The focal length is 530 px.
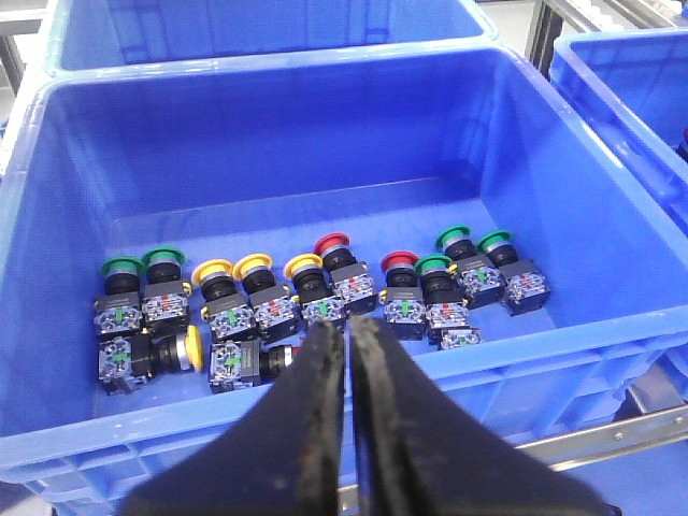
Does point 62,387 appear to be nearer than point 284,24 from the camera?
Yes

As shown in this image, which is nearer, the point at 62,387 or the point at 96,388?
the point at 62,387

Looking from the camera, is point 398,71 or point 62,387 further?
point 398,71

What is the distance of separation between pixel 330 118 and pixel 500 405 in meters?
0.30

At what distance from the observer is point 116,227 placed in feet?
1.75

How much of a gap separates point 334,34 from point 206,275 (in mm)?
460

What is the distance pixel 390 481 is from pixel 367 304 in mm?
417

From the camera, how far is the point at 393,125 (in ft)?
1.79

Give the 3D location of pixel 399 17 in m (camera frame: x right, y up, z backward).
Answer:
(0.076, 0.302, -0.739)

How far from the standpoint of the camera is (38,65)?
0.46 metres

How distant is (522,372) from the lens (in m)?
0.30

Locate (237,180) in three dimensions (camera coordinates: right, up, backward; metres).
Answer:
(-0.111, 0.057, -0.545)

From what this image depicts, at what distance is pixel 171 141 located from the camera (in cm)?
49.3

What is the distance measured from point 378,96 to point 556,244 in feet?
0.70

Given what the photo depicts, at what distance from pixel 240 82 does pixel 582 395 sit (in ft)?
1.19

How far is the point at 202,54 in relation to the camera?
75.9 cm

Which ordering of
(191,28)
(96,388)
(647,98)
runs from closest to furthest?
(96,388) < (647,98) < (191,28)

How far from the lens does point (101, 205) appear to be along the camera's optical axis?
515 mm

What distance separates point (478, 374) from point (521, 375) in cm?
2.8

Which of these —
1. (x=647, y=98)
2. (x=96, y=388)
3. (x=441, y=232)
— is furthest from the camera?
(x=647, y=98)

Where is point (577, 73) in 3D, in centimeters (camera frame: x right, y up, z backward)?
(21.0, 14.6, -48.1)

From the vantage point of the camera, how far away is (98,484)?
0.28m

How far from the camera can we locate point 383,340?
0.10 metres
